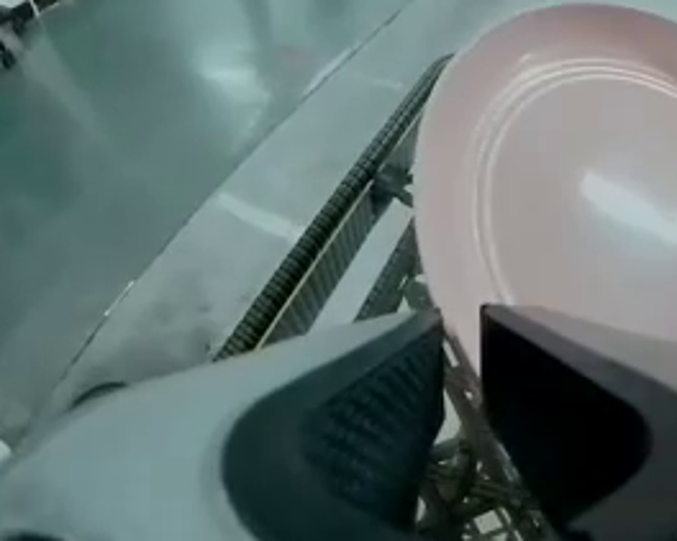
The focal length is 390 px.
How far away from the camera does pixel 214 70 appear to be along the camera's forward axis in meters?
0.997

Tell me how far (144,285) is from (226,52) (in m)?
0.729

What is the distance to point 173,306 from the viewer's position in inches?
26.26

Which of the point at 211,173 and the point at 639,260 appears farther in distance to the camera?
the point at 211,173

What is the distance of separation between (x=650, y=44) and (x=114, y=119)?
3.808ft

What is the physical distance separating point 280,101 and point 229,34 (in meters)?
0.438

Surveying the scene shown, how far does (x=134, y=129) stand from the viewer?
92.8 centimetres

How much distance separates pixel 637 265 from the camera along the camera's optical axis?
5.45 inches

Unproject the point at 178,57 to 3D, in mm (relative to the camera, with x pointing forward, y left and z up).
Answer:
(1067, 521, 593)

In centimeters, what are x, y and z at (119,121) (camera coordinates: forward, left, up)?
(95.6, 58.8, 33.8)

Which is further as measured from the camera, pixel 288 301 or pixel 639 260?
pixel 288 301

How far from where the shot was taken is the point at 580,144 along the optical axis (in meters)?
0.145

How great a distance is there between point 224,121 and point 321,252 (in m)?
0.775

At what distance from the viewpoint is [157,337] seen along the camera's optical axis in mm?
646

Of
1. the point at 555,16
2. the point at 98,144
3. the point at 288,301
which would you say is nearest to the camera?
the point at 555,16

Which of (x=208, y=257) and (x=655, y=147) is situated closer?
(x=655, y=147)

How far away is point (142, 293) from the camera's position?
682mm

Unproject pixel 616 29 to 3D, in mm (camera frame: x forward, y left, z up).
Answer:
(128, -132, 111)

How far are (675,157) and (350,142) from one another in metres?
0.835

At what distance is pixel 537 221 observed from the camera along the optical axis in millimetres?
143

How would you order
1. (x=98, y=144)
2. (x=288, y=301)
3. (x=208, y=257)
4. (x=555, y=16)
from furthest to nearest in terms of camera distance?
(x=98, y=144) > (x=208, y=257) > (x=288, y=301) > (x=555, y=16)

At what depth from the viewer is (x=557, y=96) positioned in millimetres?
142

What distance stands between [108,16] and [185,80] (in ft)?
2.489
